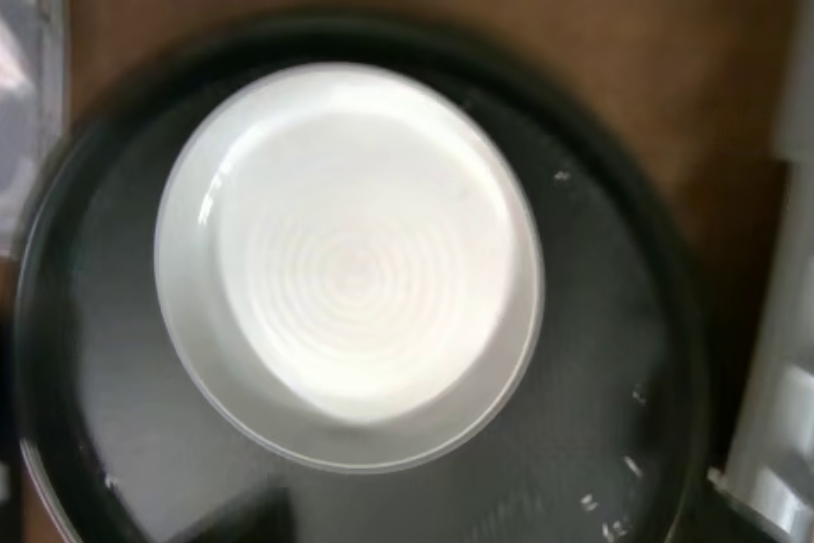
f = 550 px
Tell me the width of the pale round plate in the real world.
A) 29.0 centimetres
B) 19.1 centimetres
B)
